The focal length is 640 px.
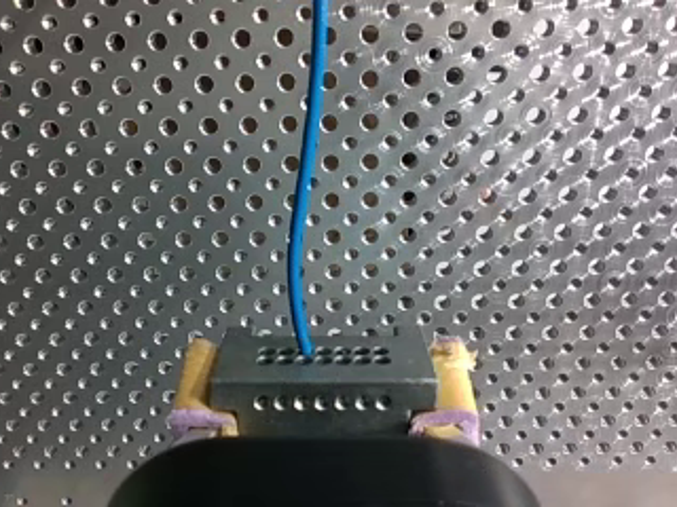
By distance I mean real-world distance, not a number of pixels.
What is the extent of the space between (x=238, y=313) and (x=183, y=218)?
0.203 ft

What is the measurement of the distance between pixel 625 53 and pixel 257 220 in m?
0.19

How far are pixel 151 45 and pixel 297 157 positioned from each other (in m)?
0.09

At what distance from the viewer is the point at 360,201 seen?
1.079 feet

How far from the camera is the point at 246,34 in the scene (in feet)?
0.99

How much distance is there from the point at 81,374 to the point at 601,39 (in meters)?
0.33

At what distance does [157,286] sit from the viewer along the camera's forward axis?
350 millimetres

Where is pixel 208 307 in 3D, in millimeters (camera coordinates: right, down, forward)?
(-73, 30, 353)

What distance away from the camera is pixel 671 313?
0.35 metres

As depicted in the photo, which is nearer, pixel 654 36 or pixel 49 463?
pixel 654 36

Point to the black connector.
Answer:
(322,370)

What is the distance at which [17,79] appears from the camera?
0.31 metres

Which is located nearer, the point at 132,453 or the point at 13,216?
the point at 13,216

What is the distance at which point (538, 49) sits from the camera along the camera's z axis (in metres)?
0.30

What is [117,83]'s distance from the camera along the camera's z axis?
1.014 feet

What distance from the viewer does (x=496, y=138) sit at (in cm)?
31.7

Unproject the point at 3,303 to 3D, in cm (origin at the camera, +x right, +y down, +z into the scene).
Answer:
(-18.8, 2.8, 35.3)

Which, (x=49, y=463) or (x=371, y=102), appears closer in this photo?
(x=371, y=102)
